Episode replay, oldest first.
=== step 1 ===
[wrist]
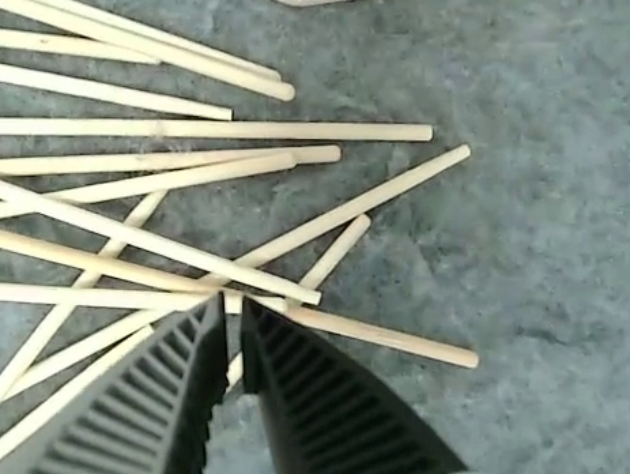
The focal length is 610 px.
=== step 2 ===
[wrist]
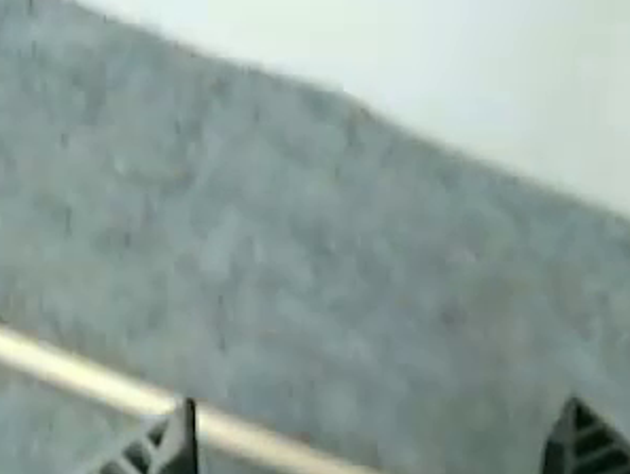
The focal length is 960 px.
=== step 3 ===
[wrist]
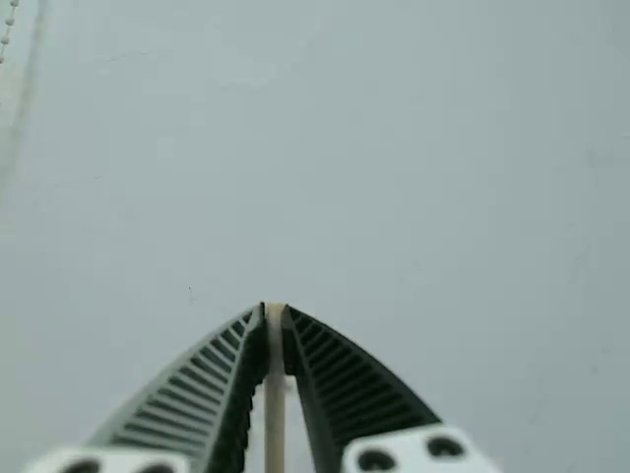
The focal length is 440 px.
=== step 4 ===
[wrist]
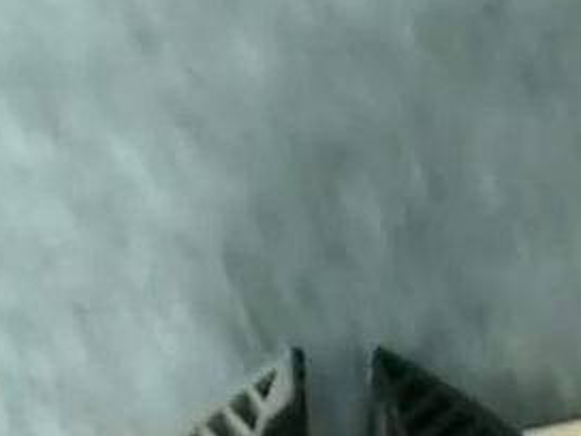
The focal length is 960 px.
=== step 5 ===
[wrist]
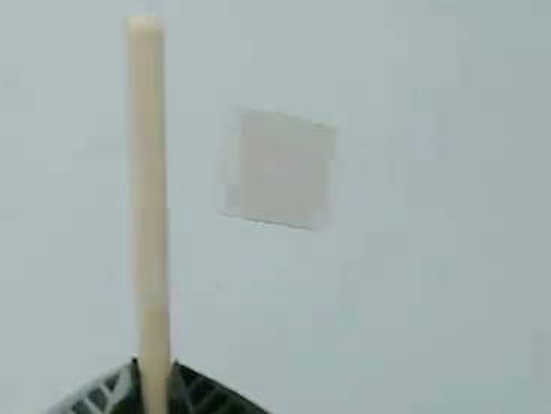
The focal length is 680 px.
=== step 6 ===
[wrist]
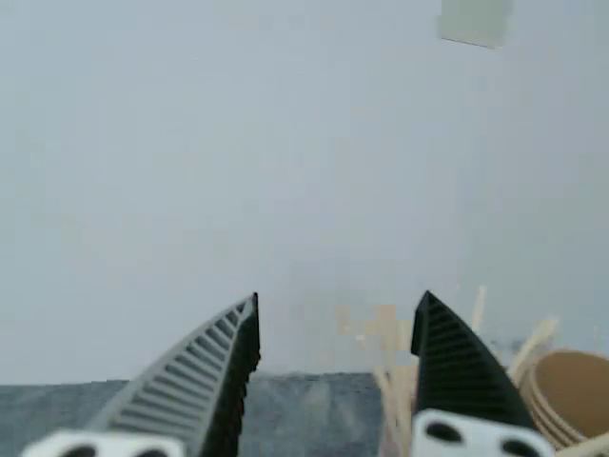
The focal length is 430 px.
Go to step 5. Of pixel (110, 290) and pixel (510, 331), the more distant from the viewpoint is pixel (510, 331).
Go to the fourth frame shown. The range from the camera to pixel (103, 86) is 12.2 cm.
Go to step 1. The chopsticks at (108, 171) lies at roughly 20.7 cm from the camera.
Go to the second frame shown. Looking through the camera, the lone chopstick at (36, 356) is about 21.3 cm away.
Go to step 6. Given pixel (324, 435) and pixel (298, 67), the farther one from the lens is pixel (324, 435).
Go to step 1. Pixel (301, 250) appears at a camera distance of 21.3 cm.
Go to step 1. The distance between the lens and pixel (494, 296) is 22.1 cm.
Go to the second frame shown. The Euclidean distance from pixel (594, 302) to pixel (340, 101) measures 8.9 cm.
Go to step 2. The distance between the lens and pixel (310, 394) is 22.1 cm.
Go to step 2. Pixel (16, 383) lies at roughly 20.9 cm from the camera.
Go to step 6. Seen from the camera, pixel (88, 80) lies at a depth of 29.5 cm.
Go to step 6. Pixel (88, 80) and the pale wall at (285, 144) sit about 14.4 cm from each other.
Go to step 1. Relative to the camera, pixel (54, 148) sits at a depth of 20.7 cm.
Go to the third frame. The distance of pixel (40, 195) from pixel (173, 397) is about 29.1 cm.
